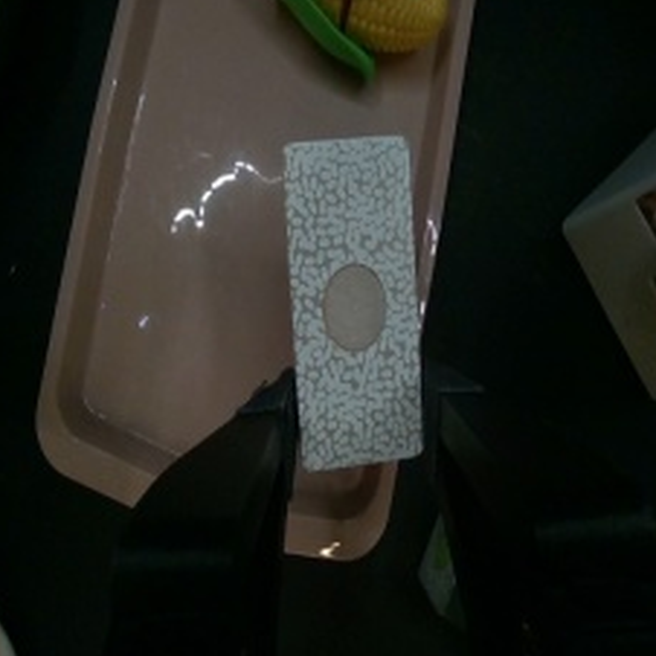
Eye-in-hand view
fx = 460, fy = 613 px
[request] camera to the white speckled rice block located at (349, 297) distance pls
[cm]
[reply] 12.6 cm
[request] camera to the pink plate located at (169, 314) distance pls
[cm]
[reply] 20.9 cm
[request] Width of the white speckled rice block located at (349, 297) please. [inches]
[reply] 1.3 in
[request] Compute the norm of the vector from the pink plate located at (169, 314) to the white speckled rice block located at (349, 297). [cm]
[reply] 11.5 cm
